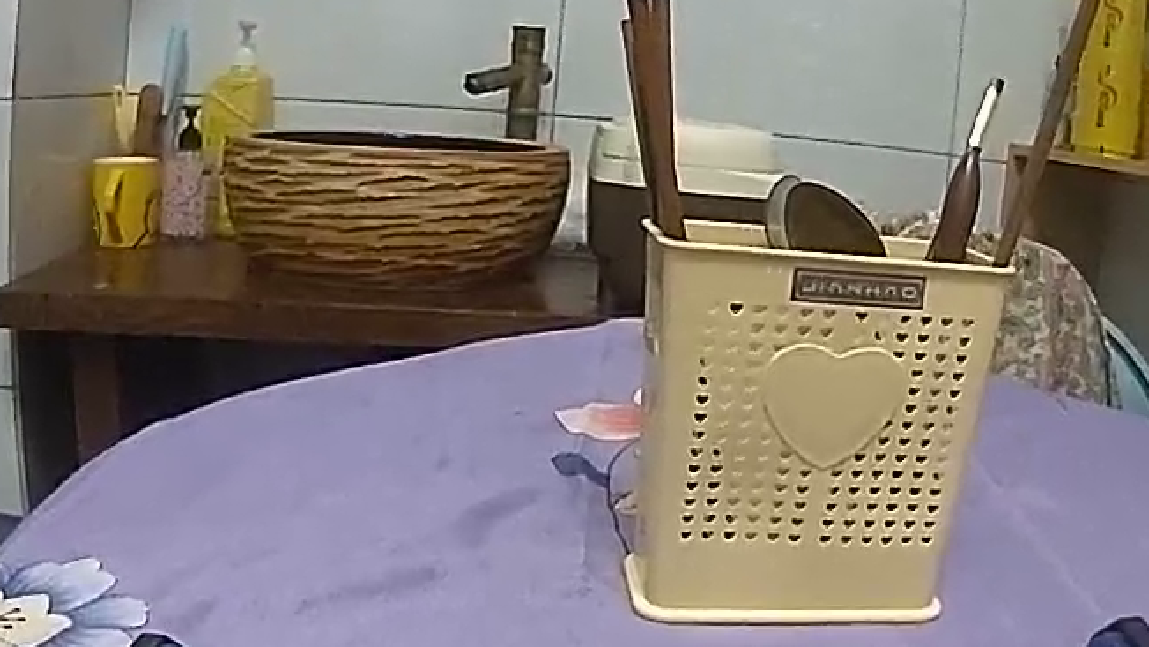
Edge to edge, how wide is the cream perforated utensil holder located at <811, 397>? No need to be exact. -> About 0.13 meters across.
